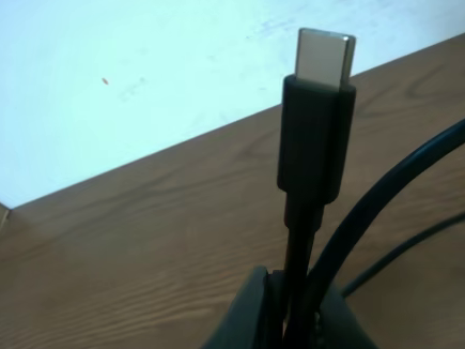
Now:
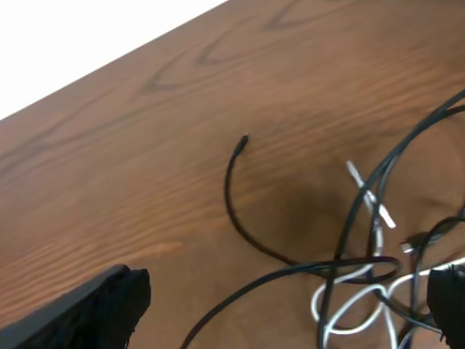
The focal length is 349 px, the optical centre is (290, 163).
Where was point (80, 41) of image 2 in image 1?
[197, 111]
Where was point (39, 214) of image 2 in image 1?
[140, 249]
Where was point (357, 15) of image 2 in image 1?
[436, 112]
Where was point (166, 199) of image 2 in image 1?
[251, 253]
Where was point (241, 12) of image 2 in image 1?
hidden
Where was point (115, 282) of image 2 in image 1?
on the gripper
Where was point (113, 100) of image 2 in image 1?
[214, 161]
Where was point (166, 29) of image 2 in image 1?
[265, 107]
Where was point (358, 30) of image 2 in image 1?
[437, 125]
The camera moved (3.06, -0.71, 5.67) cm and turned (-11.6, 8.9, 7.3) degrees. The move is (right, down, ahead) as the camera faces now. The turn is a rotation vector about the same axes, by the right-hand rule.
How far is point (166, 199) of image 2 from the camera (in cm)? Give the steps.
Same point in image 1: (251, 253)
Lens distortion: small
Without the rotation = (251, 253) rotated by (11.6, -8.9, -7.3) degrees = (204, 190)
Disparity in x = 204 − 166 = 38 px
Pixels from centre = 204 − 290 = -86 px
Depth = (focal length × move right − pixels from centre × move ahead) / disparity = (349 × 3.06 − (-86) × 5.67) / 38 = (1067.94 − (-487.62)) / 38 = 1555.56 / 38 = 40.9 cm
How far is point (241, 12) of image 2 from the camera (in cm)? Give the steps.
Same point in image 1: hidden, so can't triangulate
Estimated depth ≈ 52.7 cm
